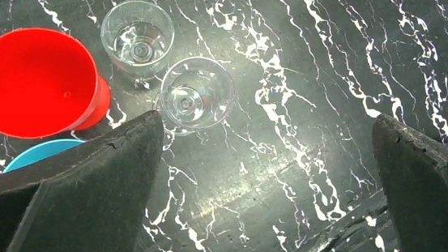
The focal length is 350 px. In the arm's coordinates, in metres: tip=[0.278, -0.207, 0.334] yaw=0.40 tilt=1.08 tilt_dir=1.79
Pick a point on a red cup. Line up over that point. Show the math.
Red cup: pixel (39, 88)
Spot straight below the gripper: (187, 133)
Offset right in the image ≈ -0.148 m
Offset up in the image ≈ 0.039 m
Image right, in the arm's axes = (cos(yaw), sin(yaw)) = (cos(0.40), sin(0.40)) = (0.921, 0.389)
Image up, in the arm's axes = (-sin(yaw), cos(yaw)) = (-0.389, 0.921)
Move = offset right × image right + offset up × image up = -0.148 × (0.921, 0.389) + 0.039 × (-0.389, 0.921) = (-0.151, -0.022) m
Goal = tip + move = (0.278, -0.207) + (-0.151, -0.022) = (0.127, -0.229) m
Distance to move = √((-0.151)² + (-0.022)²) = 0.153 m
Lined up already (within 0.02 m)? 0.153 ≥ 0.02, so no
